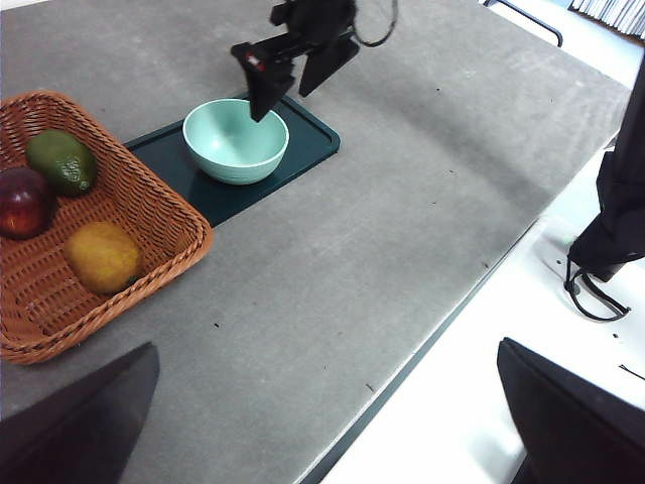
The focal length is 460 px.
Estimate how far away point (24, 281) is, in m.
0.425
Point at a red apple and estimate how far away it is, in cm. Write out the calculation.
Position in the image: (22, 202)
Opposite edges: (27, 167), (27, 238)
Size in pixels = 238 − 167 = 71 px
Real size ≈ 6.7 cm
Distance = focal length × real size / size in pixels = 460 × 6.7 / 71 = 43.4 cm
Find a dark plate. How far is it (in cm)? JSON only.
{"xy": [312, 141], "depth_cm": 62.7}
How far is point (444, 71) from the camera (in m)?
0.808
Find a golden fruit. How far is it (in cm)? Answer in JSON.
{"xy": [104, 257], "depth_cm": 40.5}
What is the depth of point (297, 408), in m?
0.408
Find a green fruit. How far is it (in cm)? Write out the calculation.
Position in the image: (62, 161)
Opposite edges: (46, 177), (81, 143)
Size in pixels = √((81 − 46)² + (177 − 143)²) = 49 px
Real size ≈ 4.8 cm
Distance = focal length × real size / size in pixels = 460 × 4.8 / 49 = 45.1 cm
